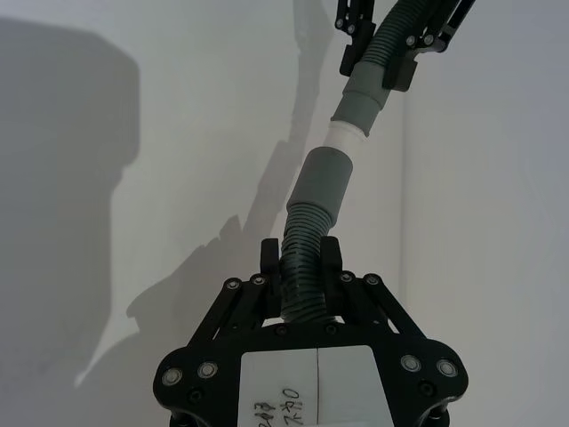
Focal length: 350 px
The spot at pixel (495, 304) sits 475 millimeters from the camera.
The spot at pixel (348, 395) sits 96 millimeters from the camera.
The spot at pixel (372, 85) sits 197 millimeters from the camera.
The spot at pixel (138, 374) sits 174 millimeters from the camera.
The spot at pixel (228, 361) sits 107 millimeters from the camera.
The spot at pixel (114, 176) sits 165 millimeters from the camera.
